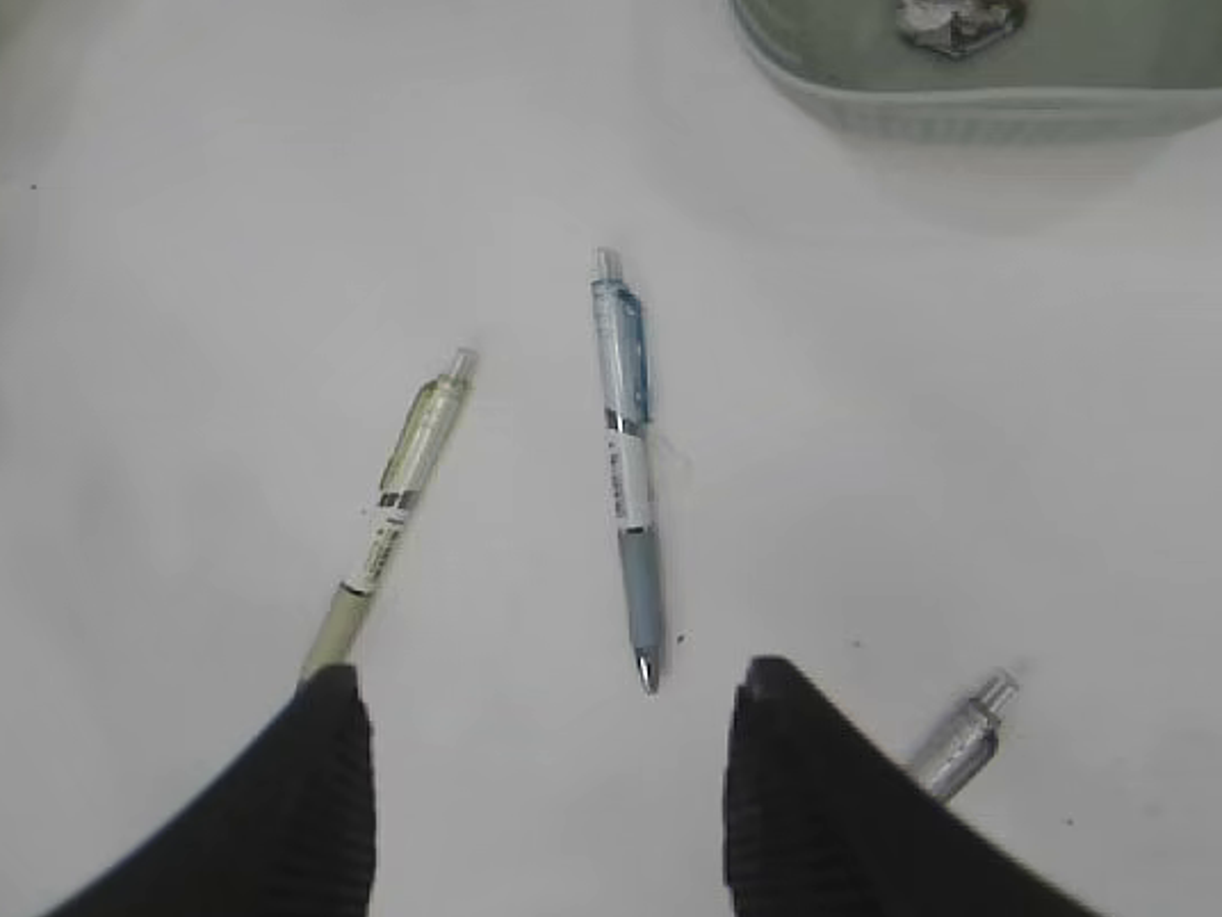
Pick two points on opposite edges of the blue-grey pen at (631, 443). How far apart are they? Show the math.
Actual span ≈ 14.9 cm
Opposite edges: (611, 250), (657, 691)
Span in pixels = √((657 - 611)² + (691 - 250)²) = 443 px
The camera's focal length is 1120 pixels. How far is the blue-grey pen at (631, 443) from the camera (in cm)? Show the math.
Distance = focal length × actual span / span in pixels = 1120 × 14.9 / 443 = 37.7 cm
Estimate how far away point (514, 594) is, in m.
0.395
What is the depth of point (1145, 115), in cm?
26.3
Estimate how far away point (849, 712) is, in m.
0.362
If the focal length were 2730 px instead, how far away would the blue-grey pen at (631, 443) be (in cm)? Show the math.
Distance = focal length × actual span / span in pixels = 2730 × 14.9 / 443 = 91.8 cm
